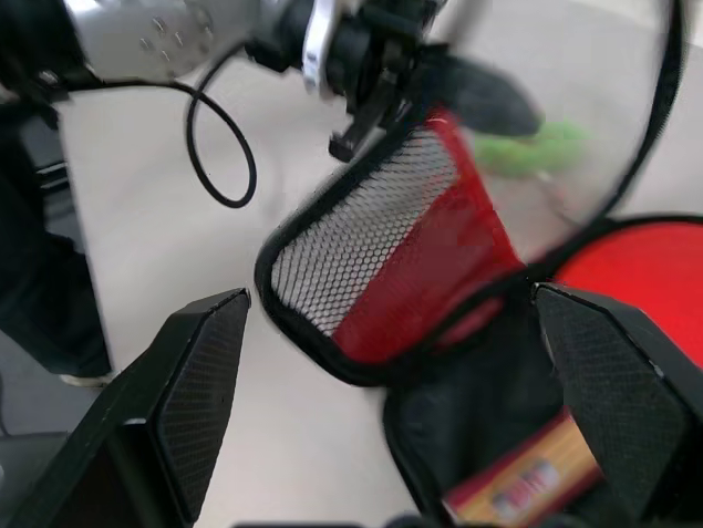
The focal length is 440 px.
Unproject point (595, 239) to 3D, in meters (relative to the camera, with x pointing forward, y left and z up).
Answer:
(0.273, -0.153, 0.015)

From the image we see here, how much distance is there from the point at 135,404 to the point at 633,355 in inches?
3.04

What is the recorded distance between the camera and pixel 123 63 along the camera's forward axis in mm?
215

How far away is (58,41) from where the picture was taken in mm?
198

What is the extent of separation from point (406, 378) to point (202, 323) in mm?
174

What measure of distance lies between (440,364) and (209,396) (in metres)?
0.178

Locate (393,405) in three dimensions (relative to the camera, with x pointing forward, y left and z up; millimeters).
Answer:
(226, -22, -73)

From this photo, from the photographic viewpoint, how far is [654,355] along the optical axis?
2.71 inches

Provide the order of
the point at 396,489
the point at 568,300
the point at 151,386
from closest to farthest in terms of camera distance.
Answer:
the point at 151,386
the point at 568,300
the point at 396,489

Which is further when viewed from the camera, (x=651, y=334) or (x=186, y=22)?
(x=186, y=22)

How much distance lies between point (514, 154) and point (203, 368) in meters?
0.305

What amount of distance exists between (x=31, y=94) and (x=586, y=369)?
10.39 inches

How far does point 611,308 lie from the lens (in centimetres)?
8.0

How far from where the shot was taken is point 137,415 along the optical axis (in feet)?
0.195

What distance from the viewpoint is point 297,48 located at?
0.755 ft

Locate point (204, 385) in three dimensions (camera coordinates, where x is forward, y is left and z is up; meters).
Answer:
(0.076, 0.026, -0.021)

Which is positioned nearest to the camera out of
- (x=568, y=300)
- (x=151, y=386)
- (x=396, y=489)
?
(x=151, y=386)

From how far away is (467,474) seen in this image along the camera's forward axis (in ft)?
0.677

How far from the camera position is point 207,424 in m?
0.077

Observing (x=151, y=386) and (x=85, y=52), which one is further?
(x=85, y=52)

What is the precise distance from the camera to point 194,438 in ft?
0.234

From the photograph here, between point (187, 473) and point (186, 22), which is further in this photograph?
point (186, 22)

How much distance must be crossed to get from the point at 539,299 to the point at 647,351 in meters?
0.036
